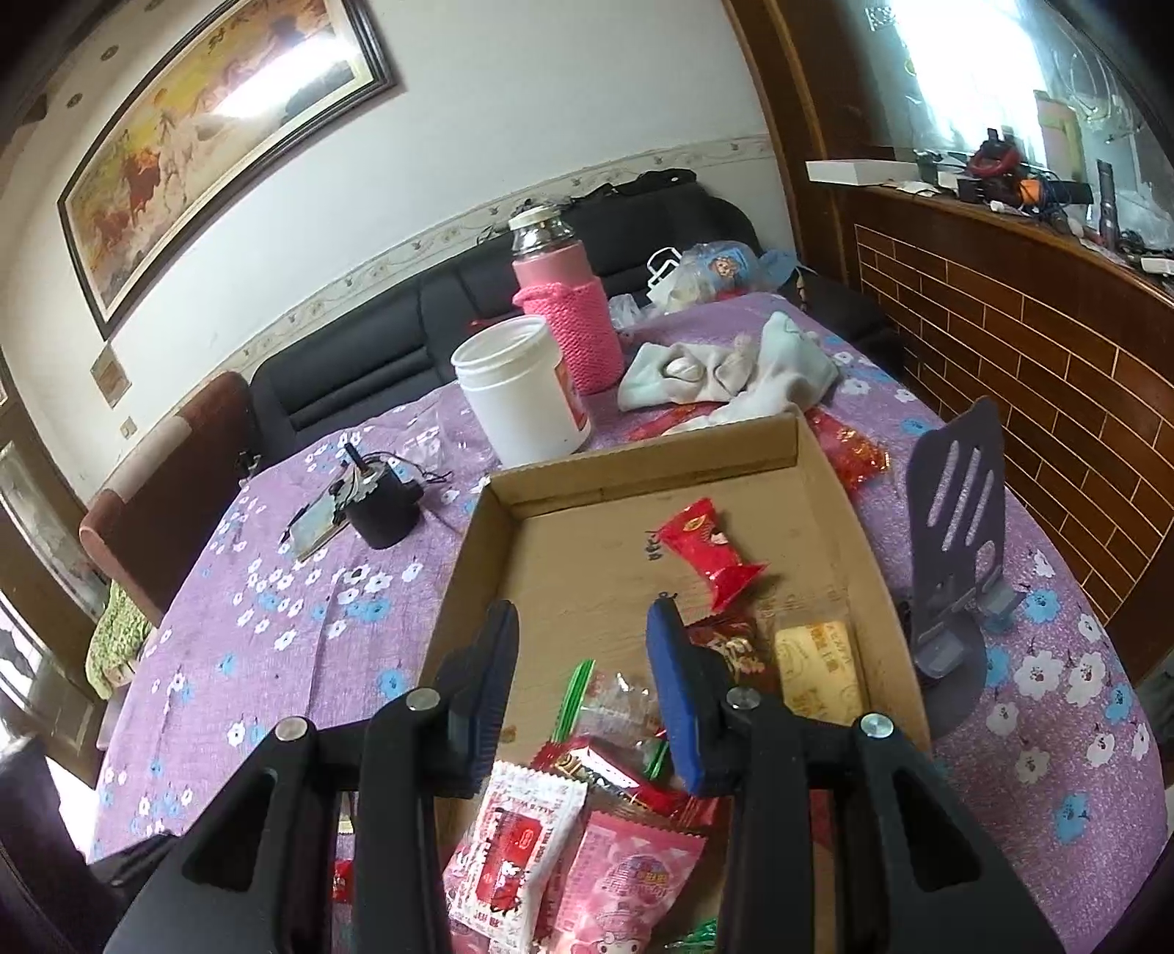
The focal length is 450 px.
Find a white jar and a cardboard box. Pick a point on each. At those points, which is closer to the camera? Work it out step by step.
White jar: at (523, 398), depth ~ 32.9 cm
Cardboard box: at (556, 538), depth ~ 28.8 cm
Compare the depths: 28.8 < 32.9
Answer: cardboard box
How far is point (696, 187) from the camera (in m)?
1.151
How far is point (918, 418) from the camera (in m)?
0.263
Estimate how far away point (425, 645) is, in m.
0.261
